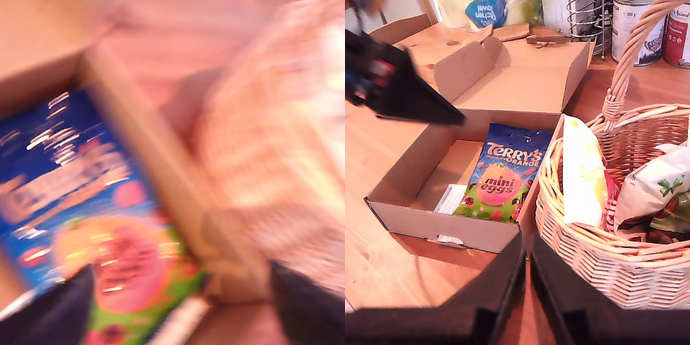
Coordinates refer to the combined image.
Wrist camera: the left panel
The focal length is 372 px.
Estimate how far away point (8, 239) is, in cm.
21.0
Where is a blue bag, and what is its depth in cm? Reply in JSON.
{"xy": [82, 213], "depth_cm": 23.4}
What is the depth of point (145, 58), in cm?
35.2
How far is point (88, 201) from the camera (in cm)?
23.8
